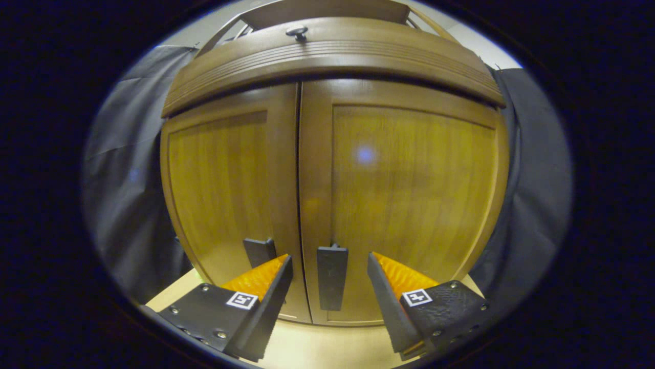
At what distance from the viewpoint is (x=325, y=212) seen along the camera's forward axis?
6.23 inches

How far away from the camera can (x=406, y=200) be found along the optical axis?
14.8 centimetres

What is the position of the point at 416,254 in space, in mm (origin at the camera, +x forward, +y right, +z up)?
(166, 108, -92)

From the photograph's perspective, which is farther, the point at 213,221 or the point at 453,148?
the point at 213,221

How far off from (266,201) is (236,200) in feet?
0.13

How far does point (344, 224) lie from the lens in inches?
6.35

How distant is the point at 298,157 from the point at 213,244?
205mm

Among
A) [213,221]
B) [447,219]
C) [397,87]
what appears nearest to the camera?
[397,87]

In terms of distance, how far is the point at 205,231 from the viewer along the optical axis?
0.19 meters

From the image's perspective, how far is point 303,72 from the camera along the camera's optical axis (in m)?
0.12

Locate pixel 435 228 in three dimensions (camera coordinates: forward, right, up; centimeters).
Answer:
(15.4, 12.2, -5.2)

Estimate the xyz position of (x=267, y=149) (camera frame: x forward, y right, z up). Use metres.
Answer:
(0.147, -0.058, 0.043)

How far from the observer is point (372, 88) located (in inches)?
4.81

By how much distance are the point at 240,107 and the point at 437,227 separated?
0.27 m

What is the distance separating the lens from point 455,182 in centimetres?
13.7

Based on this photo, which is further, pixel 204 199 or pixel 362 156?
pixel 204 199

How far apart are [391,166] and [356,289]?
19.4cm

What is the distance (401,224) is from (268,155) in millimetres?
156

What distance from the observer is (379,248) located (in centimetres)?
16.7

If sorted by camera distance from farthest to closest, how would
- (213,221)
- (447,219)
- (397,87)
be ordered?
(213,221) → (447,219) → (397,87)

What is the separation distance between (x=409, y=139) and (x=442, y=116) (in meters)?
0.05

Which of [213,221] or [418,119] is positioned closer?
[418,119]

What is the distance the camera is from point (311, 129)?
0.454 feet
